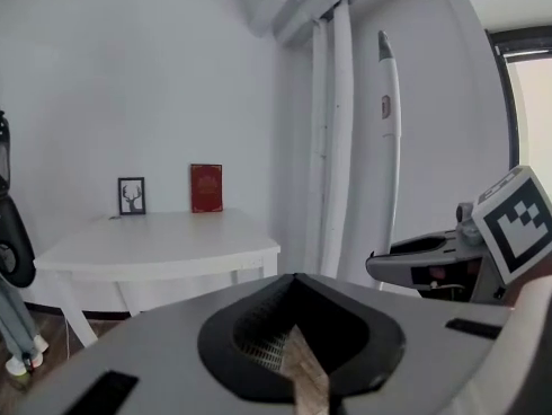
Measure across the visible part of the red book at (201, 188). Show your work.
True size ≈ 17.4 cm
Edge pixels: (190, 188), (221, 188)
Size in pixels = 221 − 190 = 31 px
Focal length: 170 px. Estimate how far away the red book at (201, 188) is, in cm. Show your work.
Distance from the camera = focal length × true size ÷ size in pixels = 170 × 17.4 ÷ 31 = 95.4 cm
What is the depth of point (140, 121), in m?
0.720
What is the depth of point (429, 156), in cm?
58.4
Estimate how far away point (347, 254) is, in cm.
100.7
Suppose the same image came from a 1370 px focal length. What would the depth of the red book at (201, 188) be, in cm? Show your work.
Distance from the camera = focal length × true size ÷ size in pixels = 1370 × 17.4 ÷ 31 = 769.0 cm
